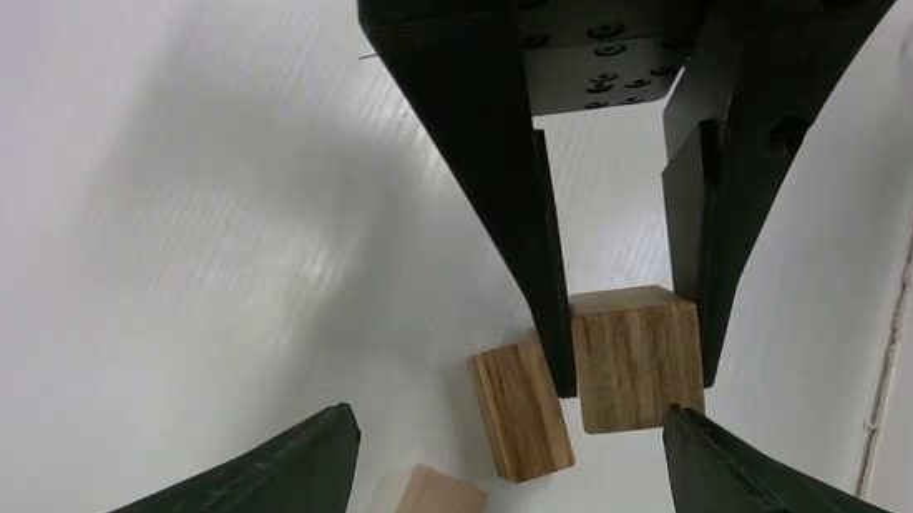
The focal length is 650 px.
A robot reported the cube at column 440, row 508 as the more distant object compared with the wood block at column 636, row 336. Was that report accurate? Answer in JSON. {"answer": "yes"}
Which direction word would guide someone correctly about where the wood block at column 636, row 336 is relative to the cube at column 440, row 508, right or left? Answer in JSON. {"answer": "right"}
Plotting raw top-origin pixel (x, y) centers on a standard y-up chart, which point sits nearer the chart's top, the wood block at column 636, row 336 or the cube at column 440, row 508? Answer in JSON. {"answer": "the cube"}
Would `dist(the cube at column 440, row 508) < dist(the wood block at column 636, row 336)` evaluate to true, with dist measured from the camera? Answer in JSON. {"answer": "no"}
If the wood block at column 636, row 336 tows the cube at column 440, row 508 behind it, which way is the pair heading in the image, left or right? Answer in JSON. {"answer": "right"}
